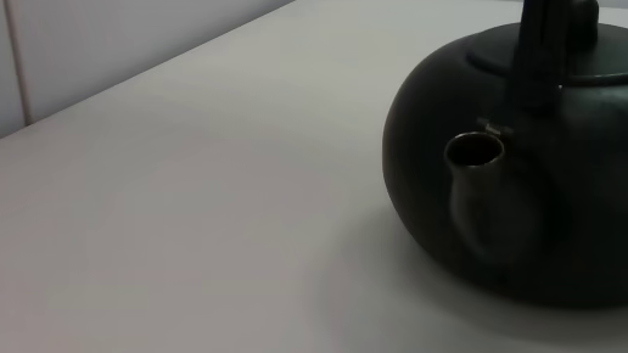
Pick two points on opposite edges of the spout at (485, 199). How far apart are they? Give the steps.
Actual span ≈ 2.5 cm
Edges: (453, 220), (518, 179)
Span in pixels = √((518 - 453)² + (220 - 179)²) = 77 px
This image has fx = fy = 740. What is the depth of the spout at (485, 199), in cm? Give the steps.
Distance from the camera = focal length · actual span / span in pixels = 740 · 2.5 / 77 = 24.0 cm
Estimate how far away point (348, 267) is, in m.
0.311
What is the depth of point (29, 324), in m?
0.287
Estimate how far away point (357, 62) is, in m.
0.570
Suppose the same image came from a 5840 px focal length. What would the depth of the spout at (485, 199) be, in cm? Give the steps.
Distance from the camera = focal length · actual span / span in pixels = 5840 · 2.5 / 77 = 189.6 cm
